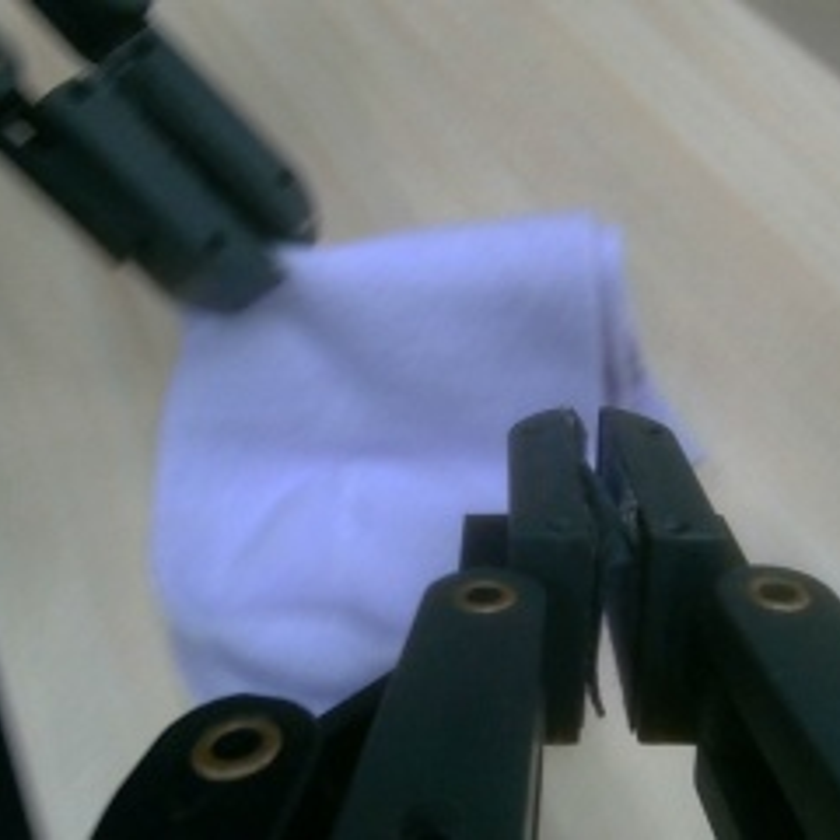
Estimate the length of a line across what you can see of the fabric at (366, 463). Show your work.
Real span: about 10.2 cm
Edge pixels: (155, 520), (652, 388)
Apparent span = sqrt((652 - 155)^2 + (520 - 388)^2) = 514 px
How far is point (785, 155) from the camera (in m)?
0.195
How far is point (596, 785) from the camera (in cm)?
13.0
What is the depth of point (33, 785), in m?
0.131
